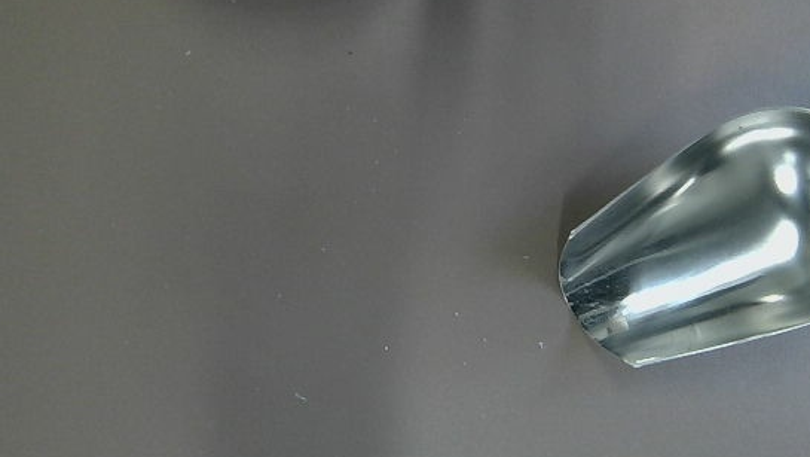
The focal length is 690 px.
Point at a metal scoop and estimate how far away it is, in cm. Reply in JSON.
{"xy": [729, 237], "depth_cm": 31.3}
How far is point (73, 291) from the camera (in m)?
0.328
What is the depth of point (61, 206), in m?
0.329
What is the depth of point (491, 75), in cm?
33.8
